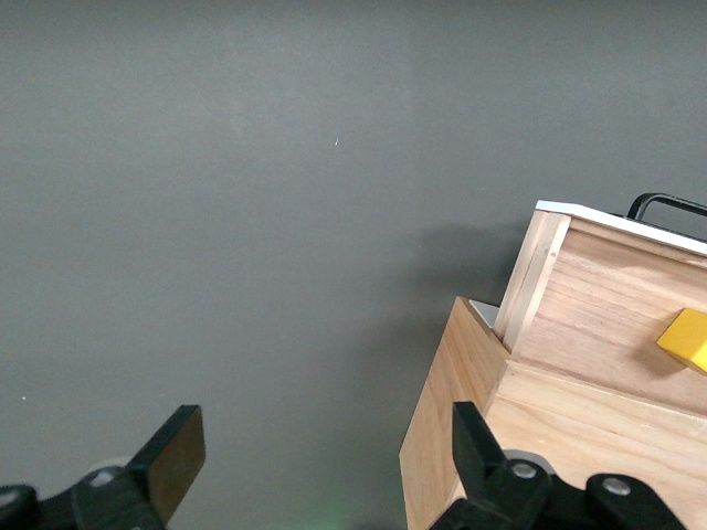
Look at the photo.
the drawer @ (x=620, y=320) distance to camera (inches): 17
straight-line distance the drawer @ (x=620, y=320) to the surface at (x=456, y=59) (inches): 14
depth reading for the surface at (x=74, y=511) (inches): 4
the surface at (x=664, y=109) z distance from camera (inches): 20
measured depth of the surface at (x=456, y=59) (inches): 20
the surface at (x=403, y=443) range from camera (inches): 25
